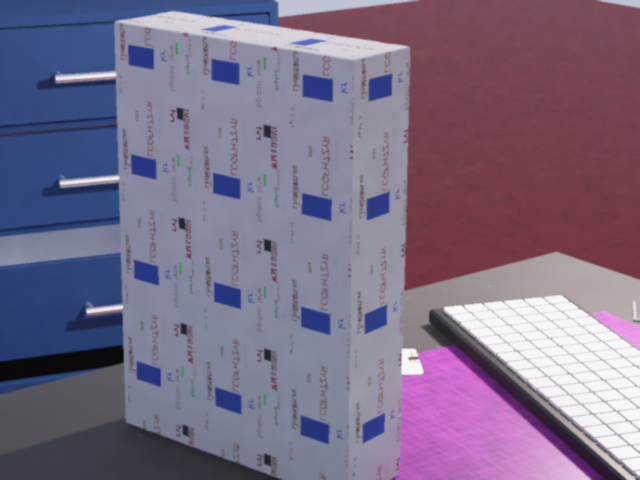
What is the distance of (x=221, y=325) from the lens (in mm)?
1122

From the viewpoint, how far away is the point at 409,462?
3.766 ft

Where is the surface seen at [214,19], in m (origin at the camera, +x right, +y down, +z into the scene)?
(-0.073, -0.152, 1.131)

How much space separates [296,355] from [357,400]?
5.1 cm

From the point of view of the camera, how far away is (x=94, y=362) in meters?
2.457

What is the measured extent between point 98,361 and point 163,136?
1.385m

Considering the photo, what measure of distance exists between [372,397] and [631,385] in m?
0.259

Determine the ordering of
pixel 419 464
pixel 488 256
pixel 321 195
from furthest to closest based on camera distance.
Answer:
1. pixel 488 256
2. pixel 419 464
3. pixel 321 195

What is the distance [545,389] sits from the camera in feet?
4.056

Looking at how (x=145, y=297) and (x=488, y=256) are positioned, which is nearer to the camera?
(x=145, y=297)

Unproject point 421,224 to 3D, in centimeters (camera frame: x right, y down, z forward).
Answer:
(23.7, -3.6, 381.9)

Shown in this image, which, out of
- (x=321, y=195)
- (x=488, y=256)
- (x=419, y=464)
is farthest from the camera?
(x=488, y=256)

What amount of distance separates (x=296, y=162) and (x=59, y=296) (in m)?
1.166

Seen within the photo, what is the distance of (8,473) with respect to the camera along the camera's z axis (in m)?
1.128

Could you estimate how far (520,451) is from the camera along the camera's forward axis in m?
1.167

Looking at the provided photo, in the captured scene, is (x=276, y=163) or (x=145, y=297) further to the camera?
(x=145, y=297)

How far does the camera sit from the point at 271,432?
1.115 meters

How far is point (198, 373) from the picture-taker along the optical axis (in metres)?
1.147

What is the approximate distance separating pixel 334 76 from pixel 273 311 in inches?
6.79

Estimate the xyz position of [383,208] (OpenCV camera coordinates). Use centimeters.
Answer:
(4.1, -2.0, 105.1)

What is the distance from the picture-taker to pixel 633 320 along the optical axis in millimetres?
1431

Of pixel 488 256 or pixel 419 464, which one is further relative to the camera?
pixel 488 256

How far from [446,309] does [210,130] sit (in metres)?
0.391
